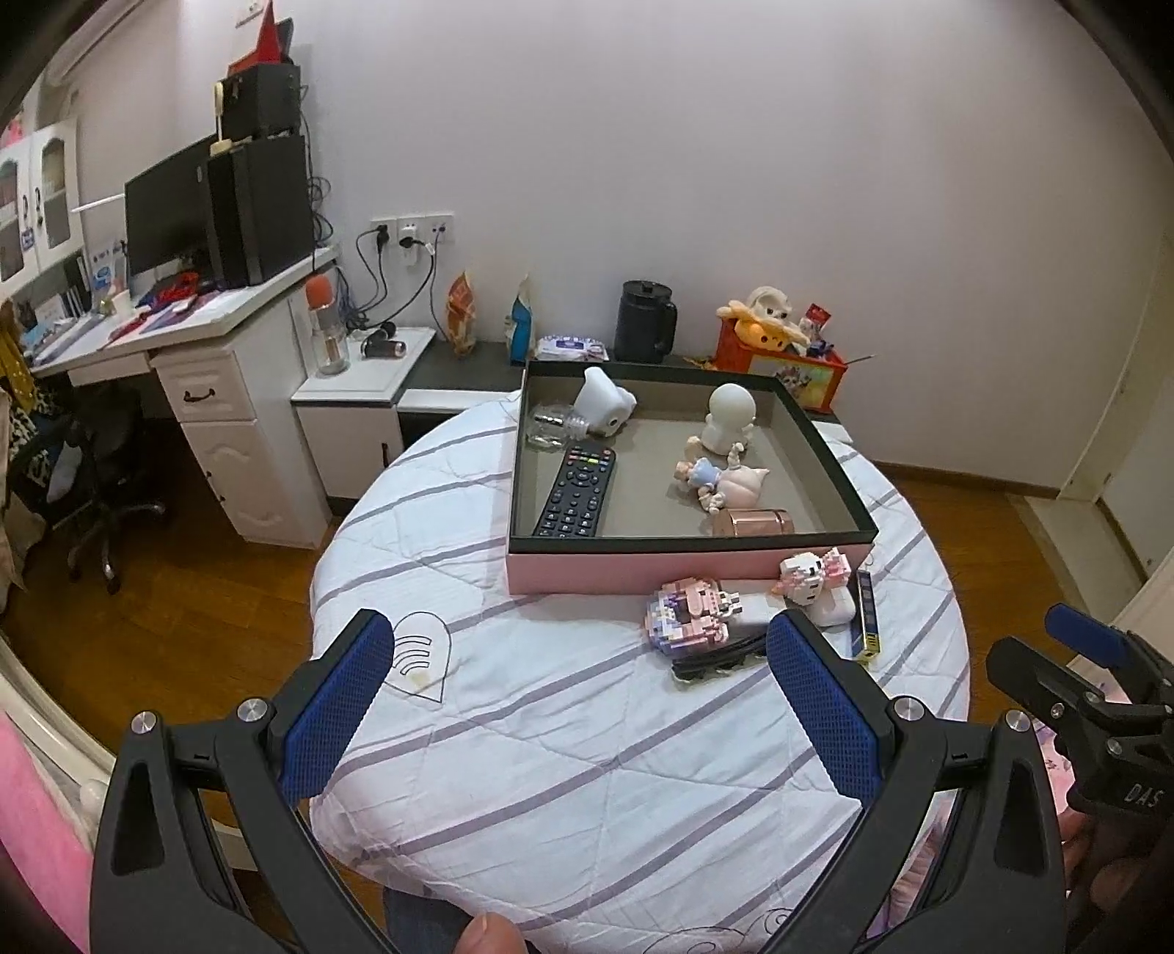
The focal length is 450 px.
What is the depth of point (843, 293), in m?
1.12
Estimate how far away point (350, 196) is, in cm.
96.8
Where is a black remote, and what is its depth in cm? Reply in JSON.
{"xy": [572, 508], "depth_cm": 35.0}
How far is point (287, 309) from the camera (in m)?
0.89
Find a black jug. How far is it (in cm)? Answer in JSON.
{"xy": [646, 329], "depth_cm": 109.9}
